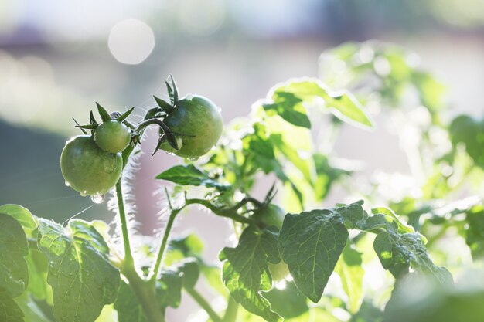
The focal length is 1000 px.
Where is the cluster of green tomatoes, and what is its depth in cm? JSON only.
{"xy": [122, 136], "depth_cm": 33.7}
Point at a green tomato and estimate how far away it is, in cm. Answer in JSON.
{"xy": [195, 125], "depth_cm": 35.9}
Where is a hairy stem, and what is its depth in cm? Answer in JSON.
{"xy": [124, 225], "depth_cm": 37.7}
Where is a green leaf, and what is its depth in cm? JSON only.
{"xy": [329, 99], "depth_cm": 42.4}
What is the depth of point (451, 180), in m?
0.533
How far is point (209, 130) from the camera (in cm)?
36.3
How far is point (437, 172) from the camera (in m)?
0.524
